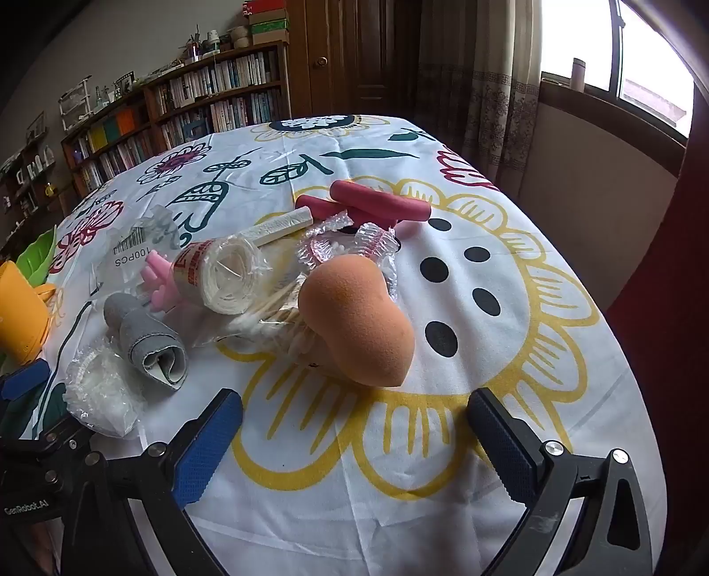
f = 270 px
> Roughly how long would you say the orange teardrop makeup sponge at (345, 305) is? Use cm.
5.5 cm
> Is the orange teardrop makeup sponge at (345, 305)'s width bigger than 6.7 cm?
nope
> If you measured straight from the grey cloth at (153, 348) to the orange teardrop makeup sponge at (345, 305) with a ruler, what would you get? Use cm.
8.7 cm
